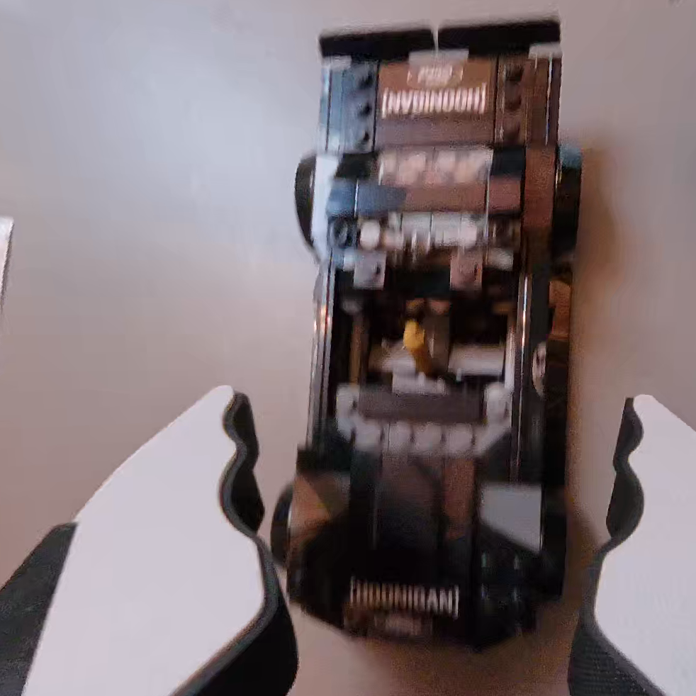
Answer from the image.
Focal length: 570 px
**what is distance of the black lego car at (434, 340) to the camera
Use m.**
0.154

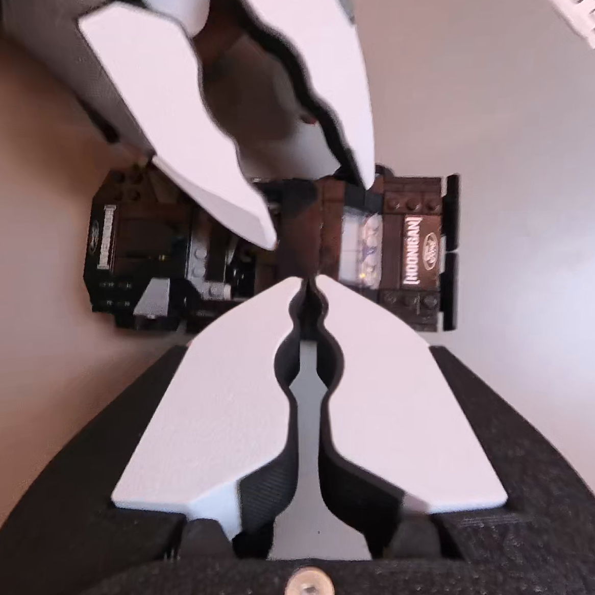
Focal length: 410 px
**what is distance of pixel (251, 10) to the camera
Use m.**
0.134

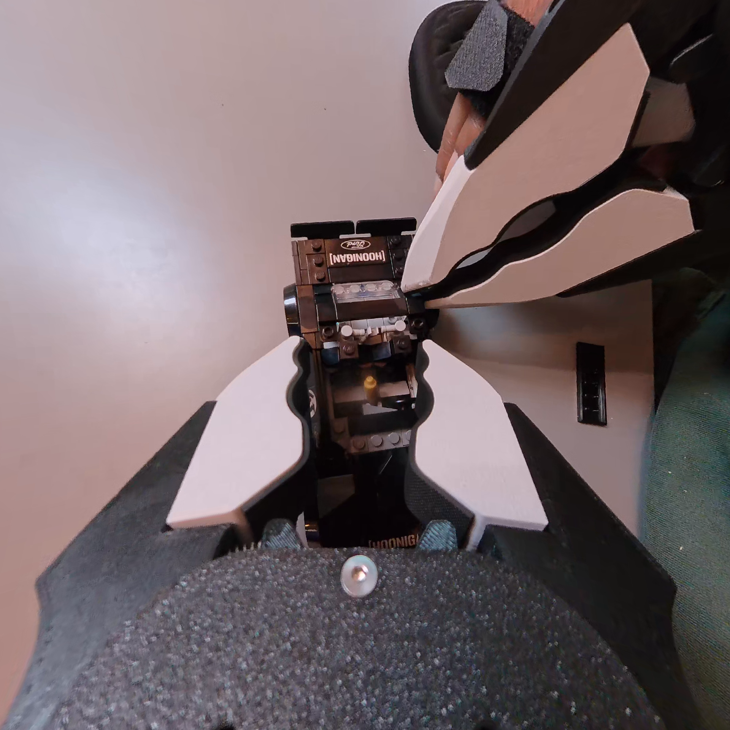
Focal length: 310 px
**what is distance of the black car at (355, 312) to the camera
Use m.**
0.139

